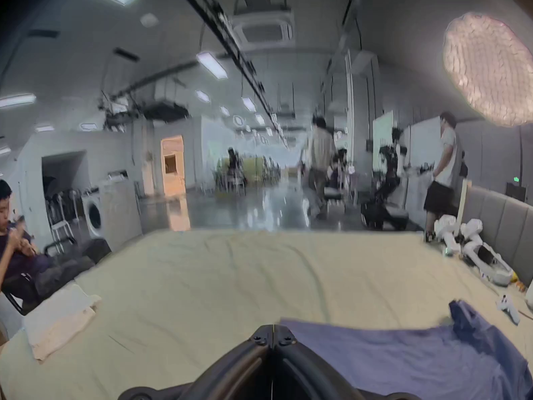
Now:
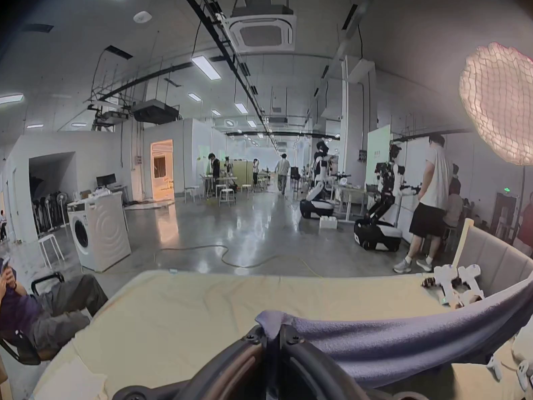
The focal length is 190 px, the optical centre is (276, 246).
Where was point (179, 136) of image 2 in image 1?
[189, 134]
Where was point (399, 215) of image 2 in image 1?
[406, 199]
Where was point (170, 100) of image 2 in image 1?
[179, 99]
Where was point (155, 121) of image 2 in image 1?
[164, 119]
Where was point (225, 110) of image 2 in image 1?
[233, 107]
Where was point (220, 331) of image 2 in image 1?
[217, 263]
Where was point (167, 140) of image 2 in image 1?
[177, 137]
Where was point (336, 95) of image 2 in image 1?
[342, 90]
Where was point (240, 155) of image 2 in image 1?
[250, 152]
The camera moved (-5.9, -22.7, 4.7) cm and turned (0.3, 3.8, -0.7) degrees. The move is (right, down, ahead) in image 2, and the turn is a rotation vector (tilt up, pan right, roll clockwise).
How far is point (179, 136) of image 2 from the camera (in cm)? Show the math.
In image 1: (189, 134)
Lens distortion: too large to triangulate
Estimated depth ≈ 535.7 cm
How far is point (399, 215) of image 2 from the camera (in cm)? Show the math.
In image 1: (406, 199)
Lens distortion: too large to triangulate
Estimated depth ≈ 301.5 cm
